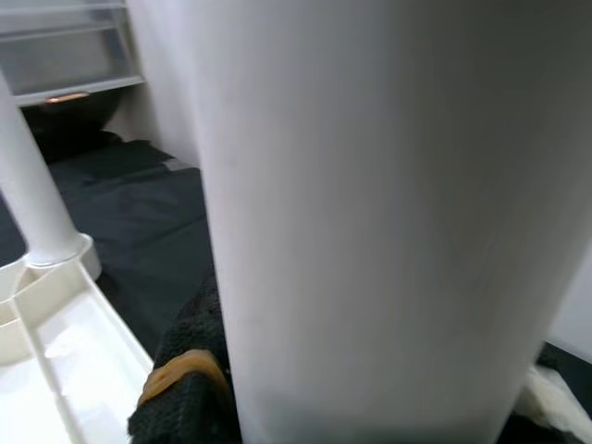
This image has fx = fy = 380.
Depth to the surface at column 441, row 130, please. ~4.0cm.
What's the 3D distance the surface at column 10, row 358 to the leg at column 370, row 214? ~30.3cm.
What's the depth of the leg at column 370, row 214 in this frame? ~4.5cm.
